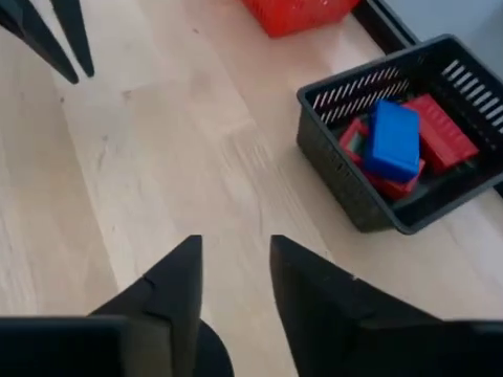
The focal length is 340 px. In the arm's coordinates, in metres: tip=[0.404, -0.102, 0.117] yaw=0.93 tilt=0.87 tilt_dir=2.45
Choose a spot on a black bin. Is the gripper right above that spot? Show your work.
Black bin: at (435, 68)
Where the gripper would land: (206, 310)
Offset right in the picture: about 0.187 m
Offset up in the picture: about 0.186 m
Picture right, in the arm's axes = (cos(yaw), sin(yaw)) = (cos(0.93), sin(0.93)) = (0.598, 0.802)
Picture up, in the arm's axes = (-sin(yaw), cos(yaw)) = (-0.802, 0.598)
Move = offset right * picture right + offset up * picture up = 0.187 * (0.598, 0.802) + 0.186 * (-0.802, 0.598) = (-0.037, 0.261) m
New position = tip + move = (0.404, -0.102) + (-0.037, 0.261) = (0.367, 0.159) m
Distance to move = sqrt((-0.037)^2 + 0.261^2) = 0.264 m
Lined up (within 0.02 m)? 0.264 >= 0.02, so no
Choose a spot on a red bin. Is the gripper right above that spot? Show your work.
Red bin: at (292, 17)
Where the gripper would land: (206, 310)
Offset right in the picture: about 0.074 m
Offset up in the picture: about 0.245 m
Picture right, in the arm's axes = (cos(yaw), sin(yaw)) = (cos(0.93), sin(0.93)) = (0.598, 0.802)
Picture up, in the arm's axes = (-sin(yaw), cos(yaw)) = (-0.802, 0.598)
Move = offset right * picture right + offset up * picture up = 0.074 * (0.598, 0.802) + 0.245 * (-0.802, 0.598) = (-0.152, 0.206) m
New position = tip + move = (0.404, -0.102) + (-0.152, 0.206) = (0.252, 0.104) m
Distance to move = sqrt((-0.152)^2 + 0.206^2) = 0.256 m
Lined up (within 0.02 m)? 0.256 >= 0.02, so no
